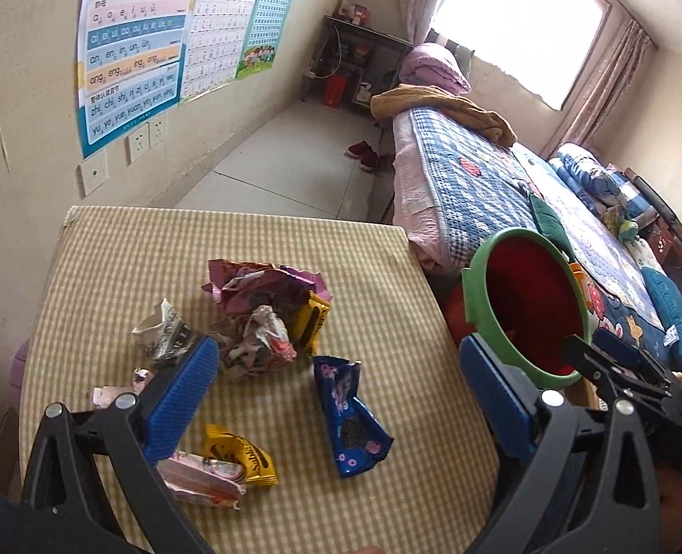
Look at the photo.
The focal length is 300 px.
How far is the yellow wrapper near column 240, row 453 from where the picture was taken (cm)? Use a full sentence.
The camera's distance to the yellow wrapper near column 240, row 453 comes out to 20 cm.

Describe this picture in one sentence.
Two black gripper arms with blue pads reach over a checked table scattered with crumpled wrappers, with a green-rimmed bin beside it and bedding and a bright window in the background.

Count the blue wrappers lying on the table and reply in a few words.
One blue wrapper.

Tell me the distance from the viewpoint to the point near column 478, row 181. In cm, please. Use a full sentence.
The point near column 478, row 181 is at a depth of 73 cm.

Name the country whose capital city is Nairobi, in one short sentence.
Nairobi is the capital of Kenya.

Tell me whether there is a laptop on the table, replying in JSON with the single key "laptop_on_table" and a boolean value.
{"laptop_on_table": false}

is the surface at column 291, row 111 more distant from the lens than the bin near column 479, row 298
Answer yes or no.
yes

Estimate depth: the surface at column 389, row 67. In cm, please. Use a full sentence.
The distance between the lens and the surface at column 389, row 67 is 204 cm.

